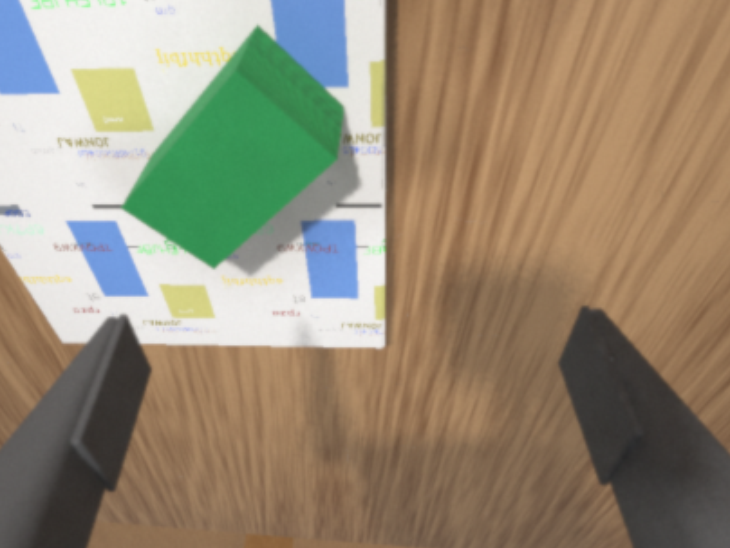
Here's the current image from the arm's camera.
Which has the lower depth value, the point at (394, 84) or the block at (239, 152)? block at (239, 152)
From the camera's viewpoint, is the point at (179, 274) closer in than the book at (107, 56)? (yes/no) no
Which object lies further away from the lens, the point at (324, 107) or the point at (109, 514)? point at (109, 514)
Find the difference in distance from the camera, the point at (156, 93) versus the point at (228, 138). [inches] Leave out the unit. 1.0
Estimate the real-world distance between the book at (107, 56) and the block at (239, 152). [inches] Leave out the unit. 2.3
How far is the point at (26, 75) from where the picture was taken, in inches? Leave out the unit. 7.0
